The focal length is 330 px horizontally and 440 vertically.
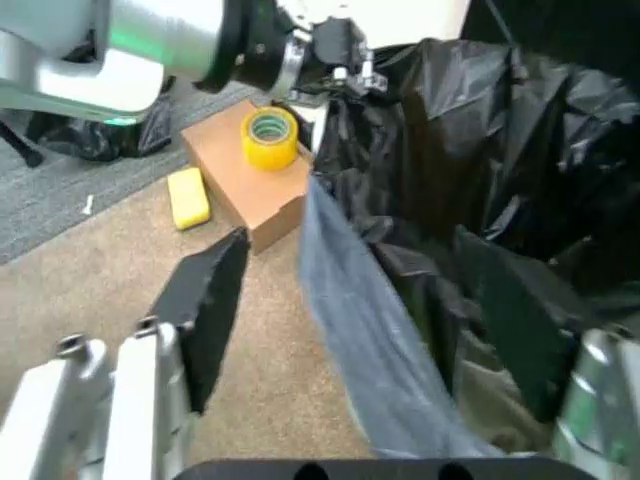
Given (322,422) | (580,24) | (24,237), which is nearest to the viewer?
(580,24)

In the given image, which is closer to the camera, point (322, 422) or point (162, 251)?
point (322, 422)

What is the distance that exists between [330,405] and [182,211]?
40.3 centimetres

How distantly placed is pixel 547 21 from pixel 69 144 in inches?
34.22

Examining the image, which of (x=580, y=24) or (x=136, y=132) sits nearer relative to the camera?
(x=580, y=24)

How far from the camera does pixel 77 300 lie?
55.2cm

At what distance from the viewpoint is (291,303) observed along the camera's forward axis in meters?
0.586

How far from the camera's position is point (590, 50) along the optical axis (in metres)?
0.349

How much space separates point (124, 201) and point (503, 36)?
713mm

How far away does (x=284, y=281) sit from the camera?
2.011 ft

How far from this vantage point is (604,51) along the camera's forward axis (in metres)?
0.342

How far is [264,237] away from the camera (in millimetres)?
630

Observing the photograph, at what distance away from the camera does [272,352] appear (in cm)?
53.0

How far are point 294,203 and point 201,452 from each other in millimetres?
365

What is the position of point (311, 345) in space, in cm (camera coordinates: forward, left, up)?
(54.2, 0.9, -13.1)

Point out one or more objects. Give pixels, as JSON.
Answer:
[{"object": "bag", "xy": [490, 150]}]

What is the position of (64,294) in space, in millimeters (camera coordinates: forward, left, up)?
(557, 439, -70)

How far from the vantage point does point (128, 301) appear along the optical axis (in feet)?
1.831
